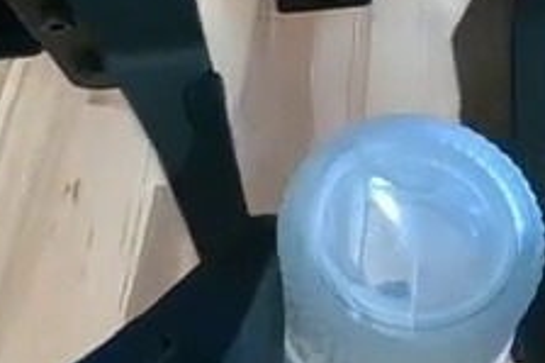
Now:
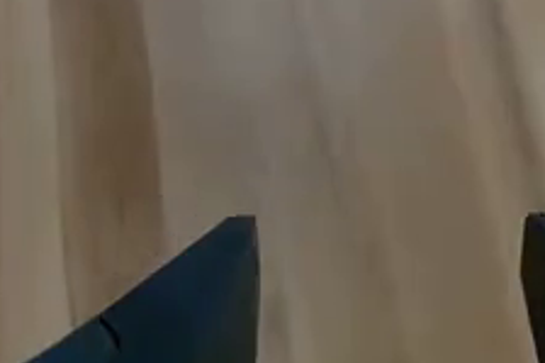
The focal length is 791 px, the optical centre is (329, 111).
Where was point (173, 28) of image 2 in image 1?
hidden
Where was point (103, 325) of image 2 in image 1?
on the gripper
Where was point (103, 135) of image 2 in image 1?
out of view
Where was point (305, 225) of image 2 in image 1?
out of view
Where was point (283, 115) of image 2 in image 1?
out of view
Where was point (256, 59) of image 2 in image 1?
out of view
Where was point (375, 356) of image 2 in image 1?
out of view
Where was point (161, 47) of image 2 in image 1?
out of view
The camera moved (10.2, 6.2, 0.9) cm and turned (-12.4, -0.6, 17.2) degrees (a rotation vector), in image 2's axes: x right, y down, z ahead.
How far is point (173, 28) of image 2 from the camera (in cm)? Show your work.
Match in image 1: hidden, so can't triangulate
Estimated depth: about 36.0 cm
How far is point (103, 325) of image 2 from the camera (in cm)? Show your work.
Match in image 1: it moves with the camera, so can't triangulate
Estimated depth: about 7.2 cm
